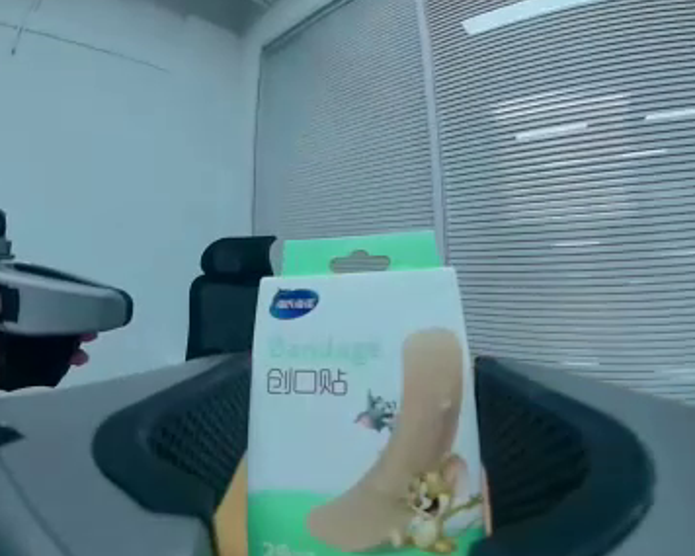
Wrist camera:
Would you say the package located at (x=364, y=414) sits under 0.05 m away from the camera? No
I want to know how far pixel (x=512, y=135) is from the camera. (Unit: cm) ~75.3 cm
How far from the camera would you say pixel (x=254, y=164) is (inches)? ~64.2 in
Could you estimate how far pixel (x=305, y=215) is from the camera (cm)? ~138.1 cm
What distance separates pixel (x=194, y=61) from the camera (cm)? ~146.3 cm
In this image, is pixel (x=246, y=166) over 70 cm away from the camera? Yes
